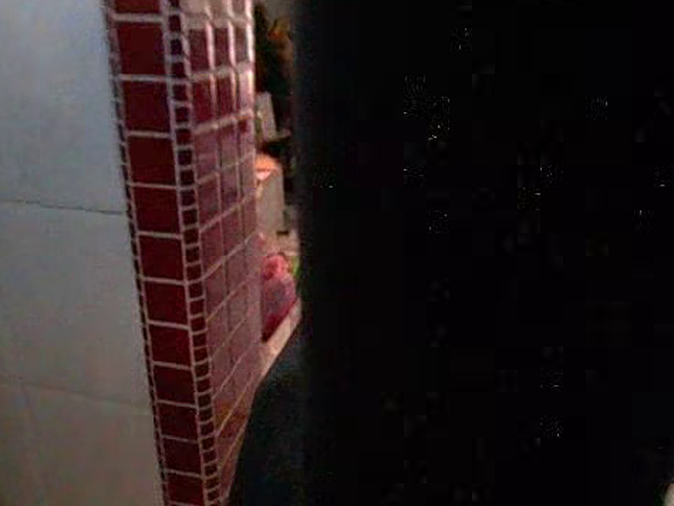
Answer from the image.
### Please report the distance between the lens and the spot at pixel (64,142).
(A) 13.3 in (B) 20.2 in (C) 30.7 in
B

### From the camera, how far is the spot at pixel (110,66)?
(A) 18.4 in (B) 34.9 in
A

### How far off is the spot at pixel (122,172) from whoever took this picture?
(A) 20.0 in (B) 46.6 in (C) 71.0 in (D) 30.5 in
A

### Who is nearer to the camera, the spot at pixel (98,371) or the spot at pixel (432,50)?
(A) the spot at pixel (98,371) (B) the spot at pixel (432,50)
B

### From the camera, how far is the spot at pixel (63,4)?
(A) 8.6 in (B) 18.2 in
B

### Let me know the depth of the spot at pixel (522,239).
(A) 1.1 in (B) 11.3 in (C) 5.1 in (D) 2.4 in
D

### Could you work out the distance between the spot at pixel (98,371) and the spot at pixel (432,50)?
(A) 49.5 in (B) 24.8 in (C) 98.8 in
B

